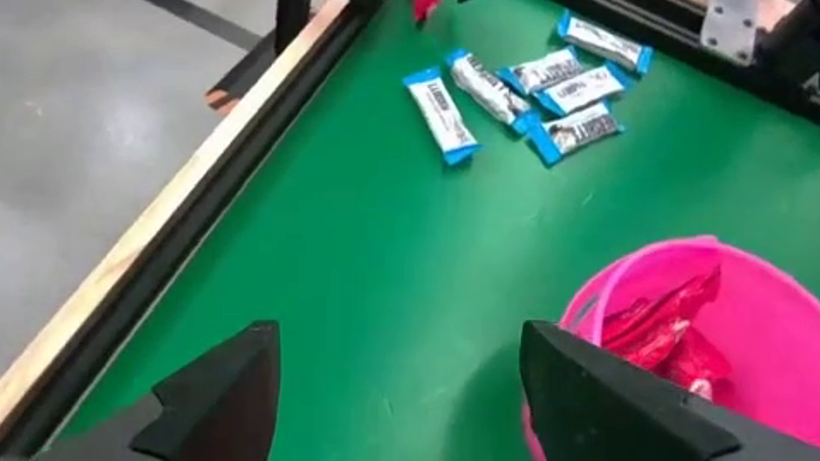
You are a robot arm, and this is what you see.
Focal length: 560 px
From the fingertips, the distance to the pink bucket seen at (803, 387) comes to 29 cm.
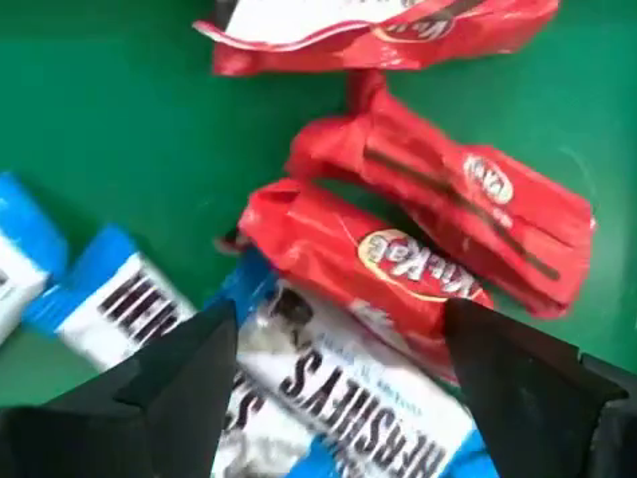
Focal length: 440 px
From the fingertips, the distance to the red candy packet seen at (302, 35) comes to 7 cm.
